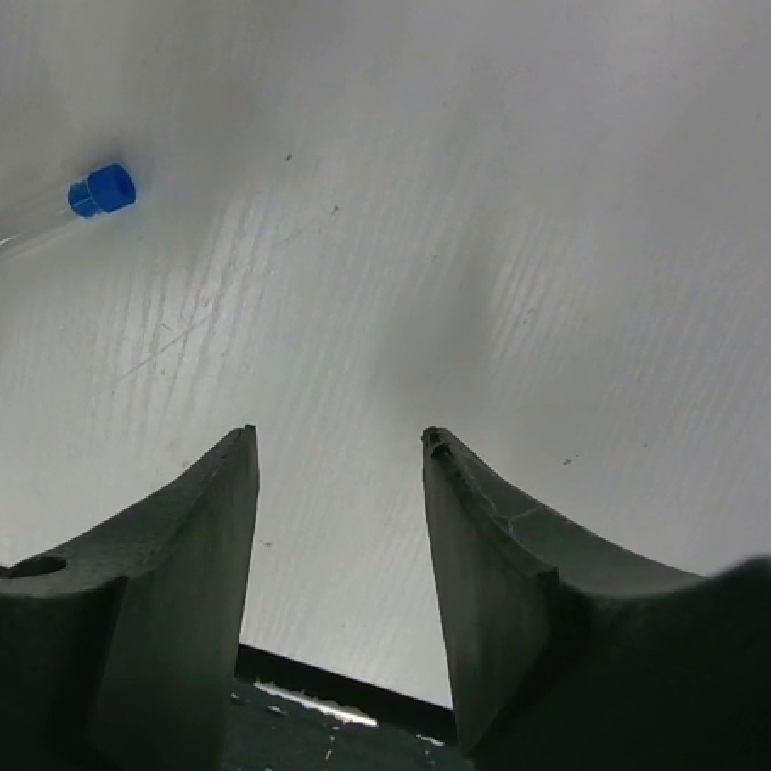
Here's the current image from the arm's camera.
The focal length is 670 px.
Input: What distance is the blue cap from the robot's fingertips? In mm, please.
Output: 108
